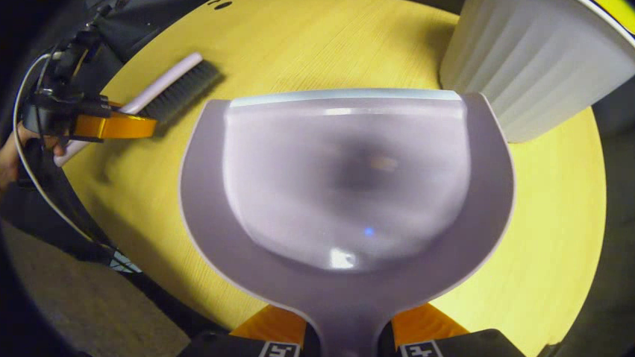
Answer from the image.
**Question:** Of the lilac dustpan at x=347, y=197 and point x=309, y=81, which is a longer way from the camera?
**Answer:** Point x=309, y=81 is further.

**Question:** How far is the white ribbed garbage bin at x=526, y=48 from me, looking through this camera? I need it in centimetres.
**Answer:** The camera is 9.3 centimeters from the white ribbed garbage bin at x=526, y=48.

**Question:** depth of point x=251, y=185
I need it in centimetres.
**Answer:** It's roughly 16.3 centimeters from the lens.

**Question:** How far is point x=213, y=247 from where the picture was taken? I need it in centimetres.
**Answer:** Roughly 11.9 centimeters from the viewpoint.

